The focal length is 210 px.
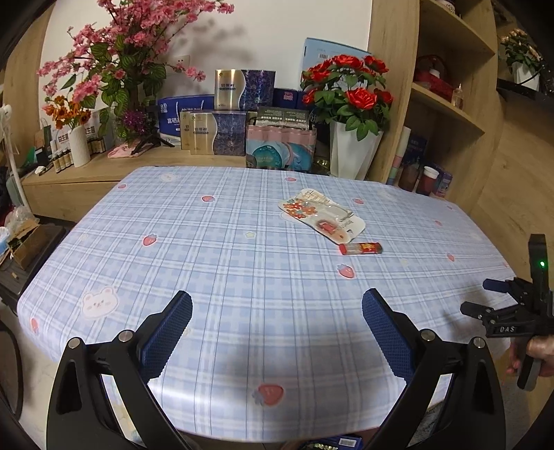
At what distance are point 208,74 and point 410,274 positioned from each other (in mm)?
999

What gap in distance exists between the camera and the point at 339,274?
11.93 inches

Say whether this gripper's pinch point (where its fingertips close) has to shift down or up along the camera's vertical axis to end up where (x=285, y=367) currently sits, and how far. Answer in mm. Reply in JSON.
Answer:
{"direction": "down", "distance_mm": 109}

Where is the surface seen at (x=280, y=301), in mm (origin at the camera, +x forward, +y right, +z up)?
(258, 6, -89)

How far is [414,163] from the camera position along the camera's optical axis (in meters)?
0.822

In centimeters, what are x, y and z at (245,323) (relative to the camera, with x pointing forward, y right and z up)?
(22.7, -3.4, -10.8)

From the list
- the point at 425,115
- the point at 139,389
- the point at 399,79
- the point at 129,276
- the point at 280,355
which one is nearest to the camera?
the point at 139,389

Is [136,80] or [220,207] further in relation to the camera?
[136,80]

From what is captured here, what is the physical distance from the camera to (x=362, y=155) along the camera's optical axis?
0.587 meters

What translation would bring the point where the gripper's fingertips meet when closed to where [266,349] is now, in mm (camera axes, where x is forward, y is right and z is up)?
(74, -9, -94)

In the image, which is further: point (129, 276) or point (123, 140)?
point (123, 140)

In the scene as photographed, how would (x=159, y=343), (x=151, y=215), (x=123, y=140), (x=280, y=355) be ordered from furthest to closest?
(x=123, y=140)
(x=151, y=215)
(x=280, y=355)
(x=159, y=343)

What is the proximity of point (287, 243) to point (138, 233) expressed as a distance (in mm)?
264

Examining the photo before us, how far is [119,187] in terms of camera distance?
17.73 inches

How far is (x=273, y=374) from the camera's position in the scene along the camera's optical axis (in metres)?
0.182

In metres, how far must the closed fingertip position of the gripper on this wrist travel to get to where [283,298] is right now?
0.142

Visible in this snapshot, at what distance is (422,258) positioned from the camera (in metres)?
0.351

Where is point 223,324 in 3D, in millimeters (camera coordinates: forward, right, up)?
(223, -60, -108)

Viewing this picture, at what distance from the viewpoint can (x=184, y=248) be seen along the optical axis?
0.311 m

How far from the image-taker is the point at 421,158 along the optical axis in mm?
806

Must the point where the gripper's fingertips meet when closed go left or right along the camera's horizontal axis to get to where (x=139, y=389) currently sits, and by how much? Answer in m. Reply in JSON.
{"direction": "left", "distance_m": 0.040}

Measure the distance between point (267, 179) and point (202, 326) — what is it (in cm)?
40.2

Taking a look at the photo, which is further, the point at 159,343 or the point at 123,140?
the point at 123,140

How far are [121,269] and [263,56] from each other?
89.6 centimetres

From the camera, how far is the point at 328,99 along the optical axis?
18.24 inches

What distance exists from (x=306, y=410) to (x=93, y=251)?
395mm

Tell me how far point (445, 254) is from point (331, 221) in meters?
0.290
